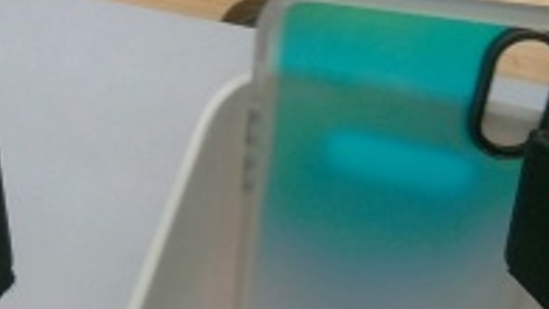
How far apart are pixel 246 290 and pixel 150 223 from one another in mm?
84

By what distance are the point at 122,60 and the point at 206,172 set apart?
0.150 m

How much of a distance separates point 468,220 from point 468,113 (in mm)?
27

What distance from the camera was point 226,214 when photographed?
0.169 m

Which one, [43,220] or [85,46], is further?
[85,46]

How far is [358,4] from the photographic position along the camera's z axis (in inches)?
5.39

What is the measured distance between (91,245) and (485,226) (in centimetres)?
15.2

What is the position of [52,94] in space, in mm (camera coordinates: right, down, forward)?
(-103, -28, 276)

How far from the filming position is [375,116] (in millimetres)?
145

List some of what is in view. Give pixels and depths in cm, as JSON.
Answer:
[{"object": "white bin", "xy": [147, 304], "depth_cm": 13.5}, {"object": "phone case", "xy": [401, 248], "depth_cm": 15.6}]

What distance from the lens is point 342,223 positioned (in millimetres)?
156

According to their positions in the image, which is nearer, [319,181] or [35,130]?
[319,181]

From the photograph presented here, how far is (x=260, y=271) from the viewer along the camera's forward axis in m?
0.167

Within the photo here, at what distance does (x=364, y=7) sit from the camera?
5.37 inches

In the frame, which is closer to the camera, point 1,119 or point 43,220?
point 43,220

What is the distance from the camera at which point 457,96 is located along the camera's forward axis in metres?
0.139

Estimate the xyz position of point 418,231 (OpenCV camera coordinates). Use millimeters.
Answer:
(35, 19, 154)

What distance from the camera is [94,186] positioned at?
252 millimetres
